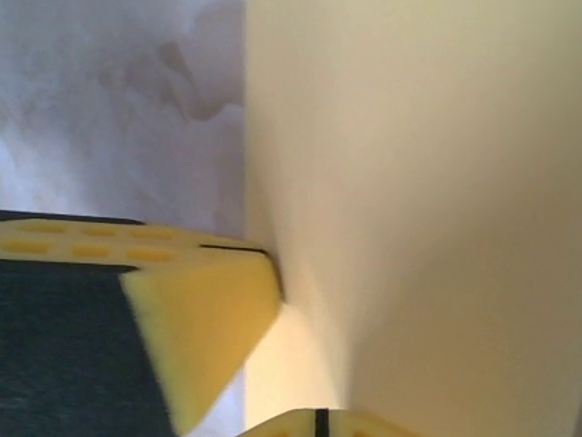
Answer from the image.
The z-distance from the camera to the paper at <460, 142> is 4 inches.
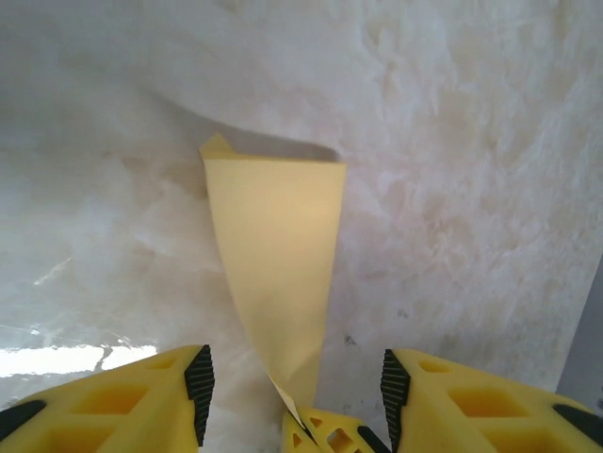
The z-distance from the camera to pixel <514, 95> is 12 inches.
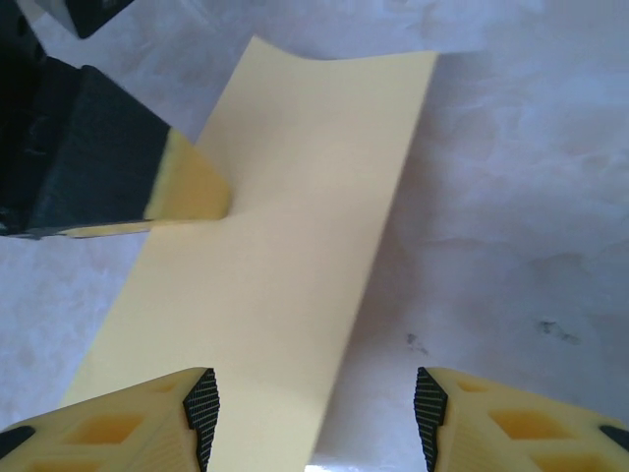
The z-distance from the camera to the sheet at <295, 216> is 7 inches.
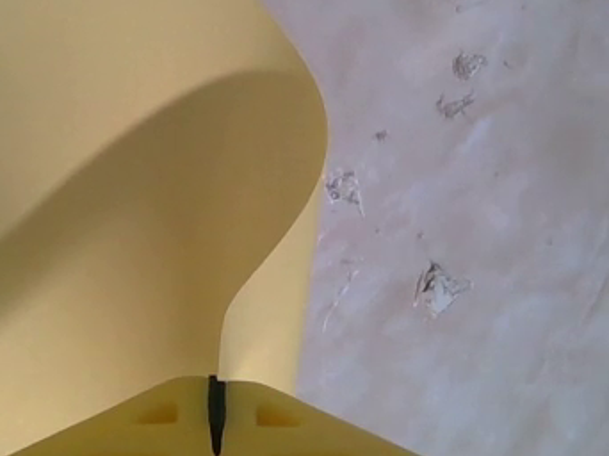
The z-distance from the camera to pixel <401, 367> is 7 inches.
